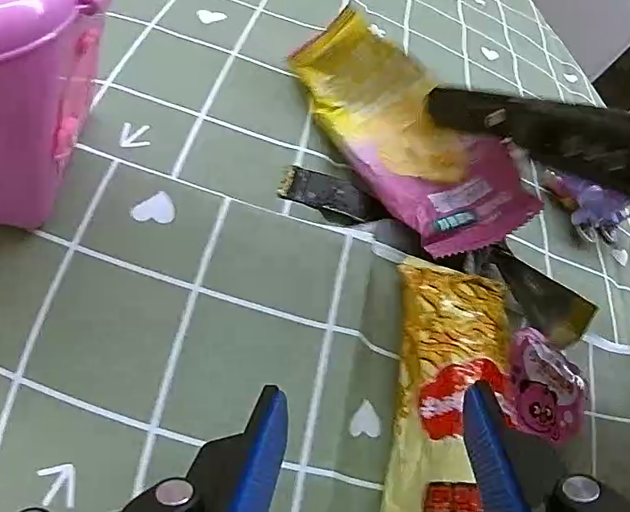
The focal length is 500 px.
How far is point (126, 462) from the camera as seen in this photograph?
132mm

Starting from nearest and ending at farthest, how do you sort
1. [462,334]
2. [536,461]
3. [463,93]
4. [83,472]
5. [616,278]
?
[536,461], [83,472], [462,334], [463,93], [616,278]

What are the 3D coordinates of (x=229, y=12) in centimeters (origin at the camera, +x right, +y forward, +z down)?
(-5.0, 25.0, -13.5)

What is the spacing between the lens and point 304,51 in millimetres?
232

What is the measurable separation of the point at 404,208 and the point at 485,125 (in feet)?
0.16

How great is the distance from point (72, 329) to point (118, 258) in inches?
1.18

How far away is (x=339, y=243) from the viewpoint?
19.8 cm

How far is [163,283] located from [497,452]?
0.12 metres

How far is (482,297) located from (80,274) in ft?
0.48

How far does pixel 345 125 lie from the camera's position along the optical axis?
0.726ft

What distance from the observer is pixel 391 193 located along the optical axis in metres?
0.21

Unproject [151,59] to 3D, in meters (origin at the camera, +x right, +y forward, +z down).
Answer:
(-0.079, 0.213, -0.093)

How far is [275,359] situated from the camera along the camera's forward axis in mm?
165

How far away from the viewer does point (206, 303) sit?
6.55 inches

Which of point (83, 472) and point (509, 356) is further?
point (509, 356)

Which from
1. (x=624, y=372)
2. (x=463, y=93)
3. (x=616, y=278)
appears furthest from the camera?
(x=616, y=278)

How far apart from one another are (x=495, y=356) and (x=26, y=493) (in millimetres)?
165

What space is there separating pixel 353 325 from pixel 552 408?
0.09m

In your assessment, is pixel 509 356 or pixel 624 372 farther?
pixel 624 372

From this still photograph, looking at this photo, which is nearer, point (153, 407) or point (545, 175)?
point (153, 407)

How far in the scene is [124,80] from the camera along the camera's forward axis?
0.20m

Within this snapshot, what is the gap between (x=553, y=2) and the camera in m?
0.99

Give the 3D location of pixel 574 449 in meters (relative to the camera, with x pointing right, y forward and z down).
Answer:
(0.116, 0.190, 0.088)
